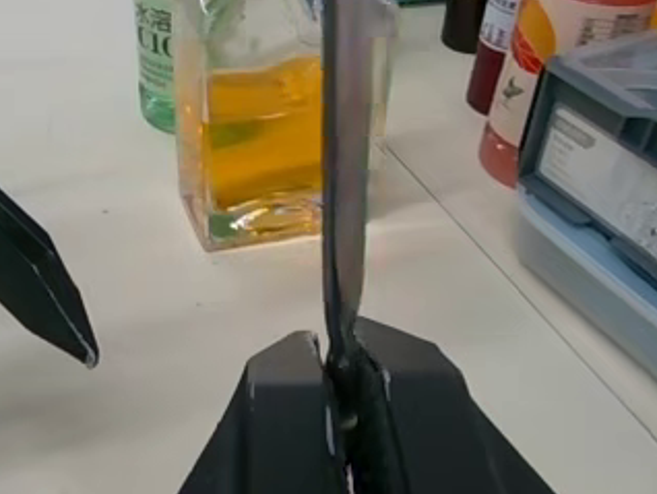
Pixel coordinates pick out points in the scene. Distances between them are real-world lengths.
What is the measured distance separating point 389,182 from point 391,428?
38.4 centimetres

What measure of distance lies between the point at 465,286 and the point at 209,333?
0.126 meters

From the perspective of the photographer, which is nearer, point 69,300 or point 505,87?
point 69,300

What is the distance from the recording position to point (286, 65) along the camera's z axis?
0.348 meters

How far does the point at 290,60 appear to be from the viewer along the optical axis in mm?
348

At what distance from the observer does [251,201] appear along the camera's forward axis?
378 mm

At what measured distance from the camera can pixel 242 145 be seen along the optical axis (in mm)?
360

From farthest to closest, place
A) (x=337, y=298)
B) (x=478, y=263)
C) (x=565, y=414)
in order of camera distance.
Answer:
1. (x=478, y=263)
2. (x=565, y=414)
3. (x=337, y=298)

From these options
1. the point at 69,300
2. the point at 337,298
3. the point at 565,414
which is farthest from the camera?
the point at 565,414

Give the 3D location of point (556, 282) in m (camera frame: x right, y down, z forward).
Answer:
(0.104, 0.017, 0.384)

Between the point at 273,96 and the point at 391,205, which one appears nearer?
the point at 273,96

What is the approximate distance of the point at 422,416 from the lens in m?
0.072

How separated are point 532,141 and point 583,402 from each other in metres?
0.122

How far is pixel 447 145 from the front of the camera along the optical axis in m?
0.483

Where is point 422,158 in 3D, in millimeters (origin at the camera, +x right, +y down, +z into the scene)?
(52, -50, 472)

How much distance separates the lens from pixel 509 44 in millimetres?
437

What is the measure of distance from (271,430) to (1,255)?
0.614 feet

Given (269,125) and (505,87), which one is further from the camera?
(505,87)

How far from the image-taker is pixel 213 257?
38.6 centimetres

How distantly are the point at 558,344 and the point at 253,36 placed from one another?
18.8 centimetres

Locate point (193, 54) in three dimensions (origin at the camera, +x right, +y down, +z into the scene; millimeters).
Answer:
(-58, -81, 346)

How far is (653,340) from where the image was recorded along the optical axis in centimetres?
34.0

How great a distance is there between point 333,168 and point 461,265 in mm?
324
